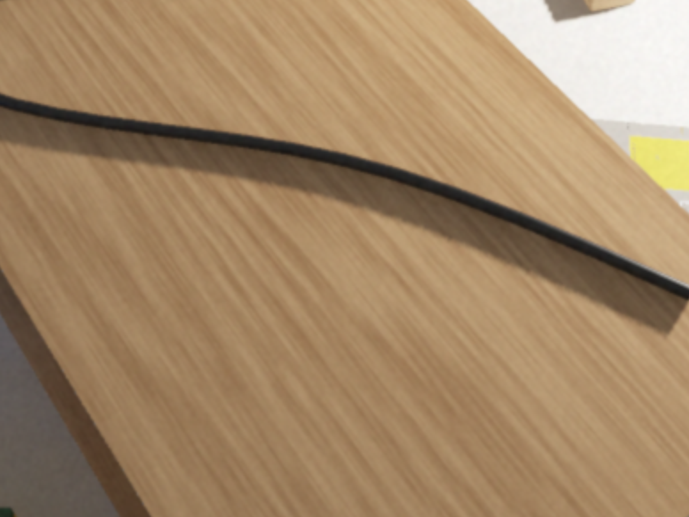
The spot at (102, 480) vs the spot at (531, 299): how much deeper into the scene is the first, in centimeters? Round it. 20 centimeters
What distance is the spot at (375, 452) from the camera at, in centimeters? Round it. 49 centimeters
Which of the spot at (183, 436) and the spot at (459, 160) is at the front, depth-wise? the spot at (183, 436)
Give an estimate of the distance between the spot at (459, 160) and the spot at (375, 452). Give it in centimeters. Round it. 16 centimeters
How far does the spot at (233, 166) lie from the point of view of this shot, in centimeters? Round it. 57 centimeters
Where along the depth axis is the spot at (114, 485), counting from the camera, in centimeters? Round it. 73 centimeters
